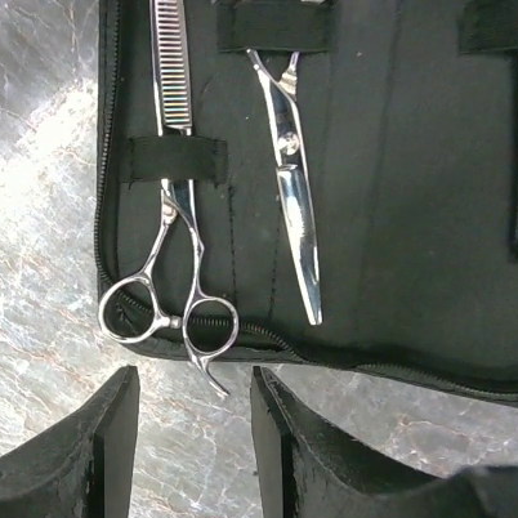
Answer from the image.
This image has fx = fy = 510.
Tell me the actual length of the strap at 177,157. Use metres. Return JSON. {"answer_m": 0.040}
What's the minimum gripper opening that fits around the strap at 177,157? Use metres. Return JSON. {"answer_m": 0.016}
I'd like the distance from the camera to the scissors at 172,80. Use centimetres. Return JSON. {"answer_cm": 18.7}
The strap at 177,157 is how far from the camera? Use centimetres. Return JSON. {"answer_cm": 19.2}
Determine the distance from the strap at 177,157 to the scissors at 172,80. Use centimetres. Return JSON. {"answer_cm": 2.8}
